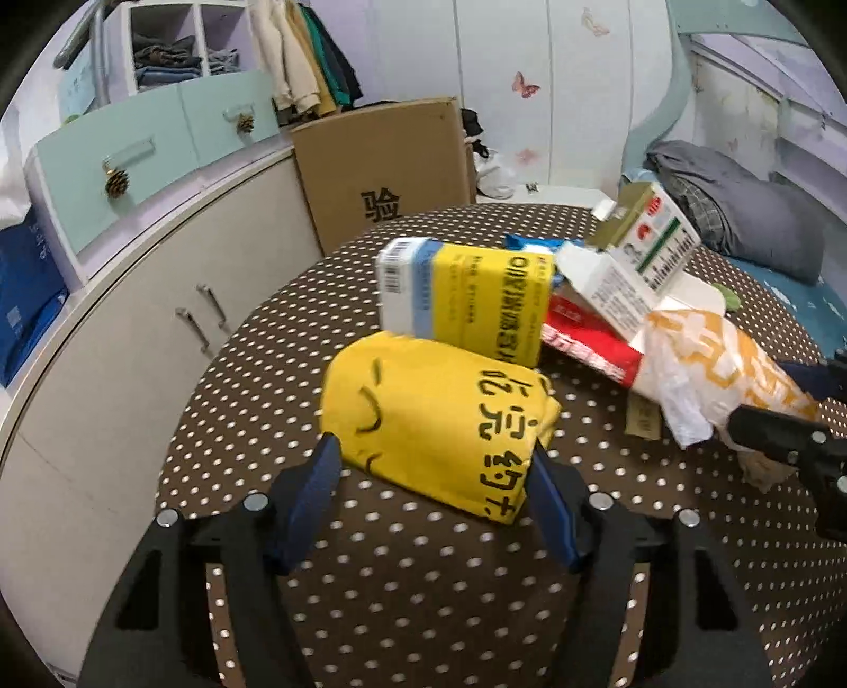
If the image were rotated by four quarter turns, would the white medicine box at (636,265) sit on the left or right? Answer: right
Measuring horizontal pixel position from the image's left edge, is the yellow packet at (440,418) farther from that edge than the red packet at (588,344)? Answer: no
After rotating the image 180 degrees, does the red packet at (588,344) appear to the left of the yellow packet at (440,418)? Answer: yes
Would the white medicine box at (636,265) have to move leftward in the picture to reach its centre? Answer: yes
